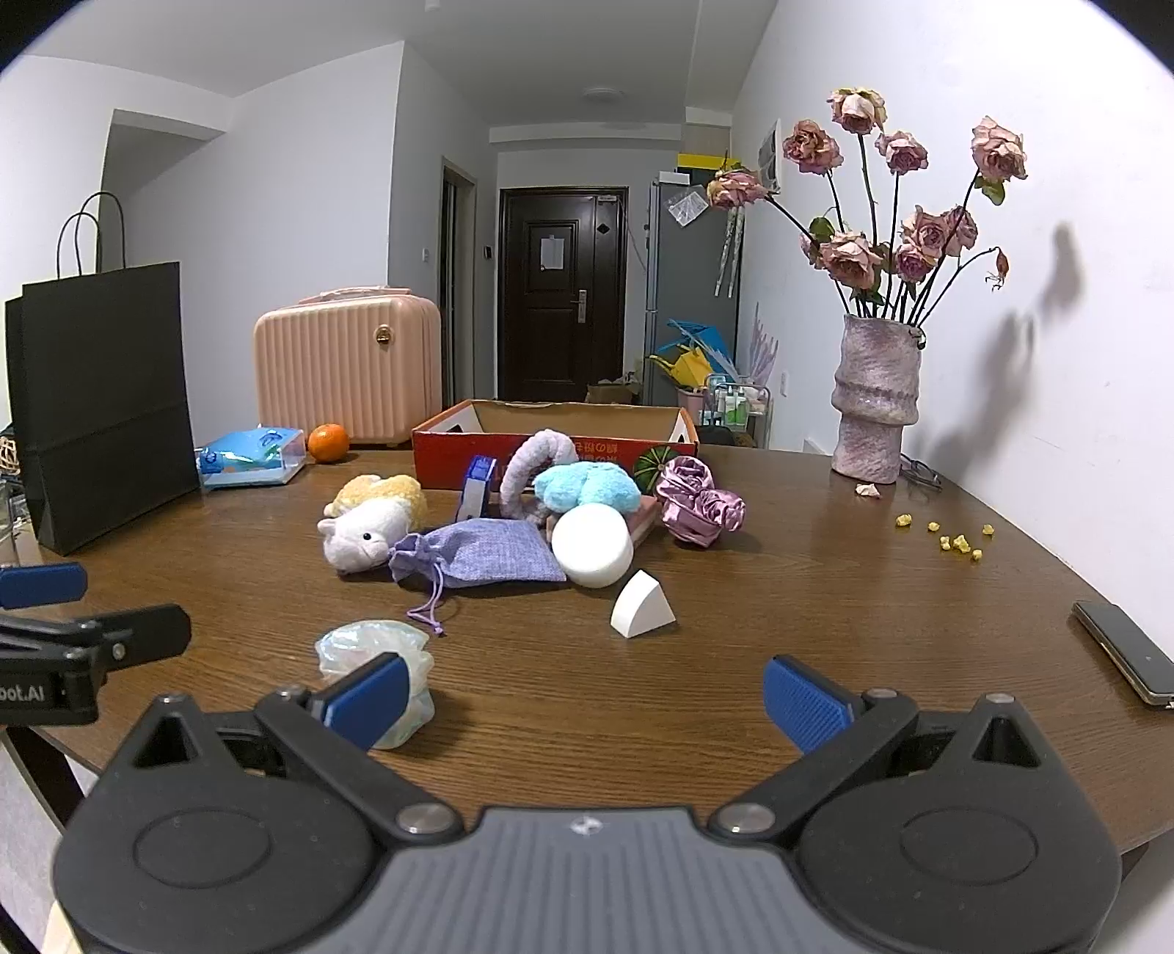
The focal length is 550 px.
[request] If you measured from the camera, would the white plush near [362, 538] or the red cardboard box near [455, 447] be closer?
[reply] The white plush is closer to the camera.
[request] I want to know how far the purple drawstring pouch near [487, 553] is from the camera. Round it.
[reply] 41 cm or so.
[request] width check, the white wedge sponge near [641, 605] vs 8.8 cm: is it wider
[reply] no
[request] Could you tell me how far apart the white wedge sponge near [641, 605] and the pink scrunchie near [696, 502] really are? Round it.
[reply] Around 19 cm, point to point.
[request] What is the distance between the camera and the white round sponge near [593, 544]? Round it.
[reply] Estimated at 40 cm.
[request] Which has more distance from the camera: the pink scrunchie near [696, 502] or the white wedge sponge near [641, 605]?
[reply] I'd go with the pink scrunchie.
